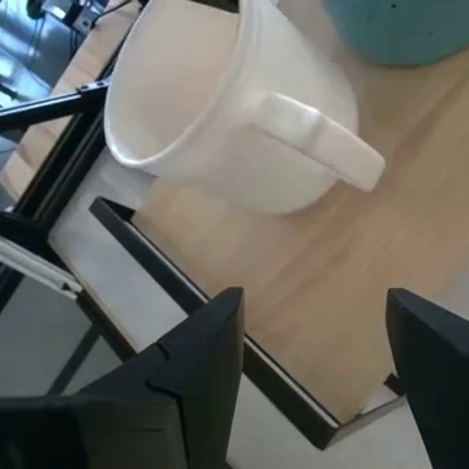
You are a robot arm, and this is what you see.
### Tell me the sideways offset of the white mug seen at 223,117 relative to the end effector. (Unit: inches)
left: 1.3 in

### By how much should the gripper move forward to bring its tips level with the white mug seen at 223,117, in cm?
about 5.6 cm

